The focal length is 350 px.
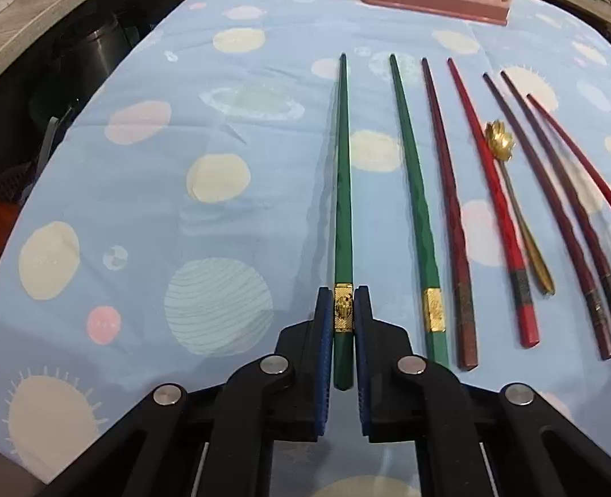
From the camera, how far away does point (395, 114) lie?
210mm

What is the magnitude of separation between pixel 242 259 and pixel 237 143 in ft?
0.247

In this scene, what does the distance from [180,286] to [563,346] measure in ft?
0.612

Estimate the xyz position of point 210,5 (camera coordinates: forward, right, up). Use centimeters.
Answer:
(30.1, -11.1, 25.5)

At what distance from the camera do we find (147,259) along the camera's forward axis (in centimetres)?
15.8

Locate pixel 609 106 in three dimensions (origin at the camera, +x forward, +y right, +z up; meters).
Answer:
(0.236, 0.313, 0.137)

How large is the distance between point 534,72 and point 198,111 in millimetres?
306

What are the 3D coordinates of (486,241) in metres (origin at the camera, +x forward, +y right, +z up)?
(0.165, 0.094, 0.002)

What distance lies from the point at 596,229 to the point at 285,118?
21.6cm

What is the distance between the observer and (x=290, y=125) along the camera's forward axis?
203 mm

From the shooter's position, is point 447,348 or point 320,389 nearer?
point 320,389

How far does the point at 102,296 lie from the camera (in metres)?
0.148

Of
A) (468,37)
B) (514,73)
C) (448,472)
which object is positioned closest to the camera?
(448,472)

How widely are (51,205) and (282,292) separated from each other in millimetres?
154

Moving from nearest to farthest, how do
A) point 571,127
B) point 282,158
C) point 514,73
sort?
point 282,158, point 571,127, point 514,73

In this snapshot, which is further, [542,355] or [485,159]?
[485,159]

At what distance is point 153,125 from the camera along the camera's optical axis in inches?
7.99

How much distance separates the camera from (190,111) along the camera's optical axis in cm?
20.9

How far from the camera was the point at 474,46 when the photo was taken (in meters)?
0.267

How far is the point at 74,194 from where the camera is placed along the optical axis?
0.176 metres

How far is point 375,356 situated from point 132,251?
0.430 ft

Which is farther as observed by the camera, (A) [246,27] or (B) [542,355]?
(A) [246,27]

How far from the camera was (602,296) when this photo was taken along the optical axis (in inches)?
5.71
